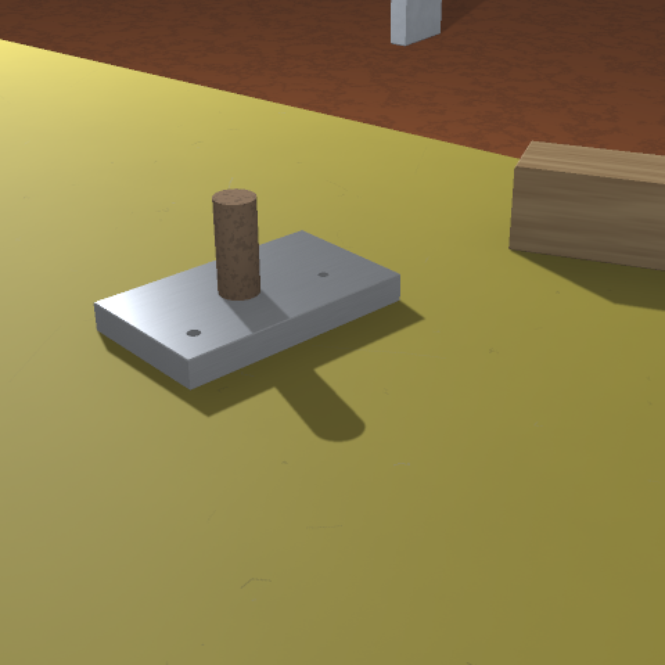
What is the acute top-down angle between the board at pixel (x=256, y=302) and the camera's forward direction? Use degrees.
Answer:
48 degrees
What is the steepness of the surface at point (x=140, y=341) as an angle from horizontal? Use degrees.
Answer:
89 degrees
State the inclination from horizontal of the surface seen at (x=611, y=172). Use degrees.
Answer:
2 degrees
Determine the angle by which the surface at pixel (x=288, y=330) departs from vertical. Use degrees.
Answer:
0 degrees
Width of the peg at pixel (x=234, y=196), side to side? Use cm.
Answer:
2.0cm
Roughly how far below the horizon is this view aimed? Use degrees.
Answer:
28 degrees
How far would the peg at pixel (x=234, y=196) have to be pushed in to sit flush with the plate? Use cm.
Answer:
4.6cm
